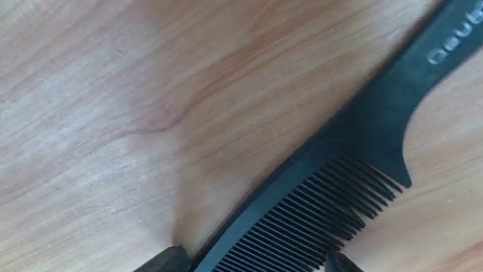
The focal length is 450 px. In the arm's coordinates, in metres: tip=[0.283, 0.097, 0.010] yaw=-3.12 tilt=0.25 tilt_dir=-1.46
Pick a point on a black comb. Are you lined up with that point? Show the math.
Black comb: at (343, 176)
Going straight down, the gripper lands at: (254, 257)
Gap right in the picture ≈ 0.027 m
Gap up in the picture ≈ 0.032 m
Picture right, in the arm's axes = (cos(yaw), sin(yaw)) = (cos(-3.12), sin(-3.12)) = (-1.000, -0.022)
Picture up, in the arm's axes = (-sin(yaw), cos(yaw)) = (0.022, -1.000)
Move = gap right · picture right + gap up · picture up = 0.027 · (-1.000, -0.022) + 0.032 · (0.022, -1.000) = (-0.026, -0.033) m
Goal = tip + move = (0.283, 0.097) + (-0.026, -0.033) = (0.257, 0.064) m
Distance to move = √((-0.026)² + (-0.033)²) = 0.042 m
Lined up (within 0.02 m)? 0.042 ≥ 0.02, so no
